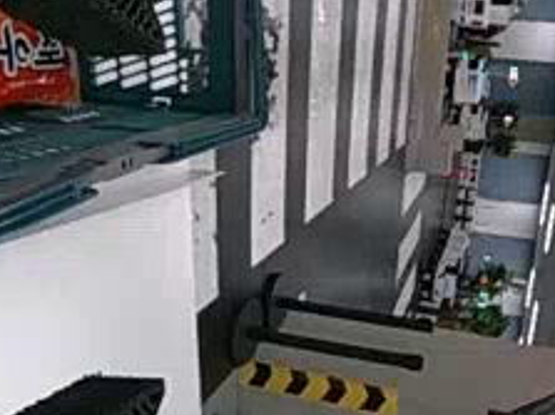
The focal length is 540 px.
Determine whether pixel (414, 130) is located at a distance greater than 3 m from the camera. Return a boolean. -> true
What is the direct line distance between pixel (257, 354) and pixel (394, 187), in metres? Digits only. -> 3.69
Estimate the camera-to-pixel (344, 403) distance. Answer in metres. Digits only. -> 2.48
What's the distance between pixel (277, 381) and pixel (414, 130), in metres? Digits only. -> 4.65
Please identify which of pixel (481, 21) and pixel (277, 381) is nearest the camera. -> pixel (277, 381)
